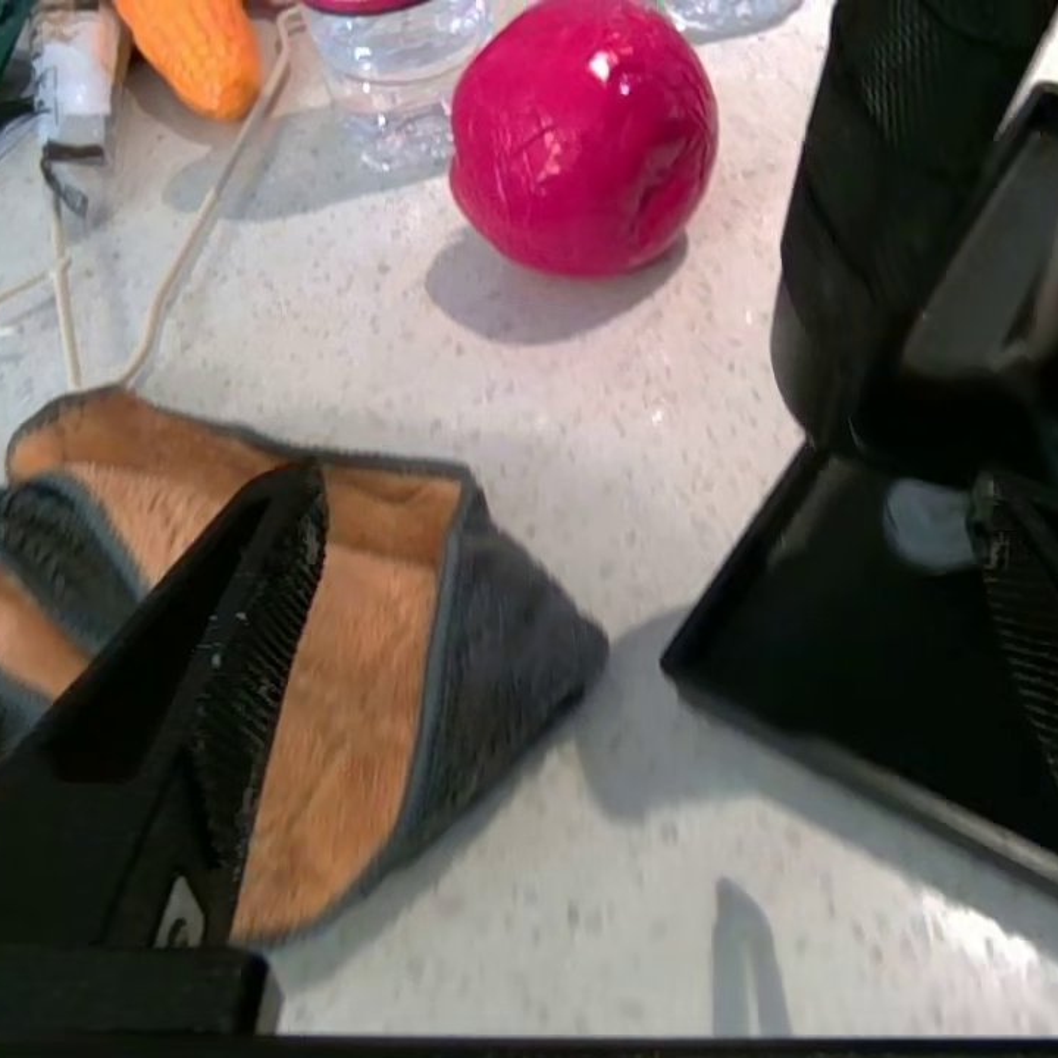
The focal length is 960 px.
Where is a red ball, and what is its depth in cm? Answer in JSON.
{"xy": [581, 132], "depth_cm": 25.6}
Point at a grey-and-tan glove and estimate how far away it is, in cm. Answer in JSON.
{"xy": [365, 661], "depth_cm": 20.5}
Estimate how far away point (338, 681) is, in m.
0.204
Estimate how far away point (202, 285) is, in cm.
33.1
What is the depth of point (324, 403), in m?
0.293
